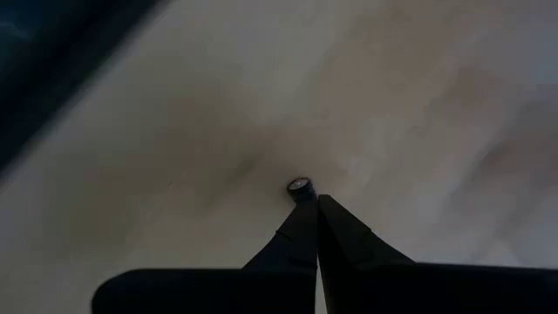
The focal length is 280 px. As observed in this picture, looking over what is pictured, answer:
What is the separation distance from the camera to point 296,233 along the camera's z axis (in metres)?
0.074

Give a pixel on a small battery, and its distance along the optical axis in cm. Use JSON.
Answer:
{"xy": [300, 185], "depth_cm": 11.1}

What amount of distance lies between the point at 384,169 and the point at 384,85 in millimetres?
36

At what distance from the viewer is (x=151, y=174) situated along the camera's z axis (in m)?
0.095

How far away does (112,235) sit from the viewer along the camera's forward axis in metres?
0.095

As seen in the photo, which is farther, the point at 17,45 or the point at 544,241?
the point at 544,241

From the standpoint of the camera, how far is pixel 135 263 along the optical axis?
99mm

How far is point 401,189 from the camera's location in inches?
5.07

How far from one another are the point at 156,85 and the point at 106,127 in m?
0.020

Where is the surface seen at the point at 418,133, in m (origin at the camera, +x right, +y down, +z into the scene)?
(0.060, -0.012, 0.125)

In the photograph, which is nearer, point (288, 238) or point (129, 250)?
point (288, 238)

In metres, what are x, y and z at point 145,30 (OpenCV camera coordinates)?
(-0.042, -0.039, 0.087)

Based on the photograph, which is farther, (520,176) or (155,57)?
(520,176)

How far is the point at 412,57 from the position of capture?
11.7cm

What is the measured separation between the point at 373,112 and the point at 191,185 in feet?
0.252

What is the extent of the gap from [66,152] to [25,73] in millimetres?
24

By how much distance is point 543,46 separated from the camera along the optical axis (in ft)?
0.452

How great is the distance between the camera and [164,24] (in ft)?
0.288
